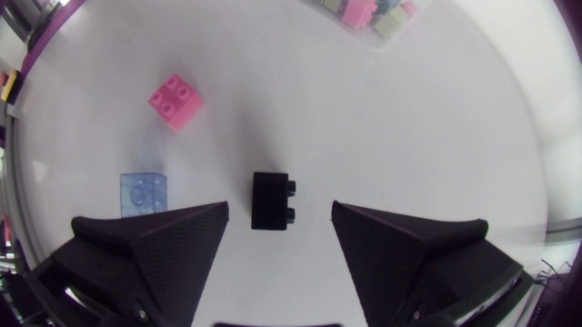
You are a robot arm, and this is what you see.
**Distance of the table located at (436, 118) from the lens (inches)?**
Approx. 6.5 in

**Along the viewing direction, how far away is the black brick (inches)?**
Approx. 4.3 in

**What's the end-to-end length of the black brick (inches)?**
Approx. 1.2 in

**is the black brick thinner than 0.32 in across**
No

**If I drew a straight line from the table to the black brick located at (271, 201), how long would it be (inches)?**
Approx. 7.2 in

